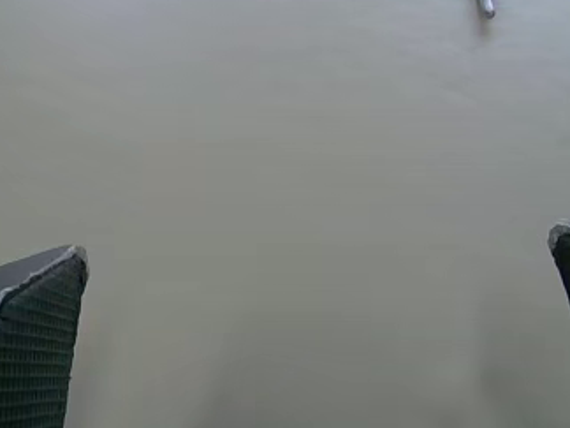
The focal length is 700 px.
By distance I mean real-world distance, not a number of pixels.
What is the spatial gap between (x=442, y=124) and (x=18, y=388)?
0.472ft

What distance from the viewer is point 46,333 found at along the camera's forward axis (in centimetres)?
8.4

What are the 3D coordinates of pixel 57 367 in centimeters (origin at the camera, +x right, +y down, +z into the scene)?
(-2.9, 1.9, 8.8)

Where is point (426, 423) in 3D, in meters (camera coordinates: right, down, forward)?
(0.024, 0.036, 0.123)

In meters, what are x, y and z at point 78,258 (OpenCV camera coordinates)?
(-0.030, 0.006, 0.100)

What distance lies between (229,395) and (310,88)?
0.107 meters

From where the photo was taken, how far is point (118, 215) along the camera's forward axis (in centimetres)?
16.7

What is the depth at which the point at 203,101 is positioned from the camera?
0.205m

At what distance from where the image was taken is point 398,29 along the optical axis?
23.1 cm

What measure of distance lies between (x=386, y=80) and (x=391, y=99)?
0.011 m

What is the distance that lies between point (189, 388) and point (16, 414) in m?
0.059

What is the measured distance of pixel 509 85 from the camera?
8.02 inches

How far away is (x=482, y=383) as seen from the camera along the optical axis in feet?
0.416

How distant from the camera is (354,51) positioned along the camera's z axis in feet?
0.726

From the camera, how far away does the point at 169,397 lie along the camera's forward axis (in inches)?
5.05

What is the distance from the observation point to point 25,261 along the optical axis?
0.089 meters
